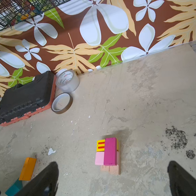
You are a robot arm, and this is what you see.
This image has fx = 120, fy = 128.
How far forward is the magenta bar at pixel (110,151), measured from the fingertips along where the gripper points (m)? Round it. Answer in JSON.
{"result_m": 0.14}
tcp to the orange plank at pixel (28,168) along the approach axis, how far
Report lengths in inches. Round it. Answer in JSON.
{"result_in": 7}
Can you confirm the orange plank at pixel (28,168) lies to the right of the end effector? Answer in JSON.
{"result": false}
